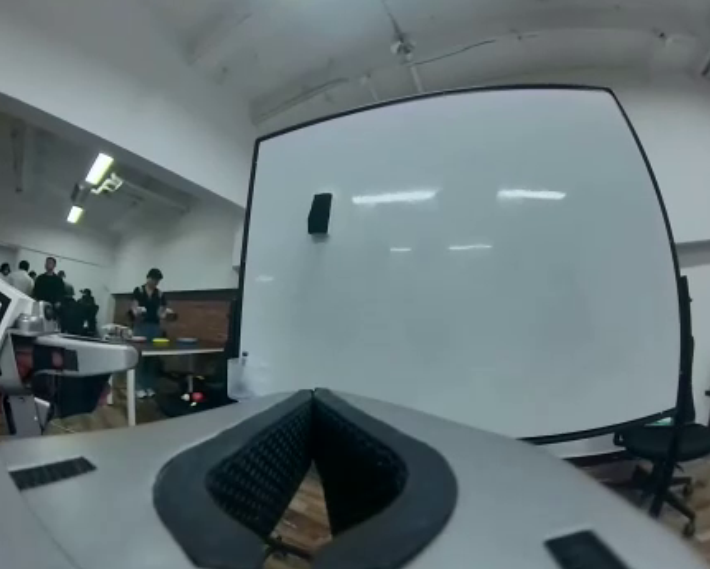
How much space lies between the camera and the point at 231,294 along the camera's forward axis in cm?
272.4

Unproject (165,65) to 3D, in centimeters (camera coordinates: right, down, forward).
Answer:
(-147.4, -179.5, 124.7)

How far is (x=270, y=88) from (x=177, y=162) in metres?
1.283

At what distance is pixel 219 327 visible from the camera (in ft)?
9.001

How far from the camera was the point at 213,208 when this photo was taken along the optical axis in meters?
3.062

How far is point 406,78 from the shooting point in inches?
72.88

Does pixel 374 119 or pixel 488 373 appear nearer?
pixel 488 373

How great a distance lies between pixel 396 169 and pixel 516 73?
92.40 inches

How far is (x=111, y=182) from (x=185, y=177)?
86.92 inches

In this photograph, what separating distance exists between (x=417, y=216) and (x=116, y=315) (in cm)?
627.9

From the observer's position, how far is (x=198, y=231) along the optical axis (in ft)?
10.213

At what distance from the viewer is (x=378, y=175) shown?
62.4 centimetres

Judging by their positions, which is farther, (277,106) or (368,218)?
(277,106)

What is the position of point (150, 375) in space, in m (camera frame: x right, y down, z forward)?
(-2.563, 1.220, 2.494)

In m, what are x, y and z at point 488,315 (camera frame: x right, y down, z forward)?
(0.286, 0.068, 0.517)

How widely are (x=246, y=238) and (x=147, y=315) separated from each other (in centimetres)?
274.4

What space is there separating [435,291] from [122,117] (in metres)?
2.128

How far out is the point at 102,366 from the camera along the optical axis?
6.19 inches

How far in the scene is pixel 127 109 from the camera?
3.507ft

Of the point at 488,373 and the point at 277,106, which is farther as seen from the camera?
the point at 277,106

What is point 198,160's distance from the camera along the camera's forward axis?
1.675 metres

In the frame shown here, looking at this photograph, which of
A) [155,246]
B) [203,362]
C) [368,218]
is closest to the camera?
[368,218]

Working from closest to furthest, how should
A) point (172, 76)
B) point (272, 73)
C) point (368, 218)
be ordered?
point (368, 218), point (172, 76), point (272, 73)
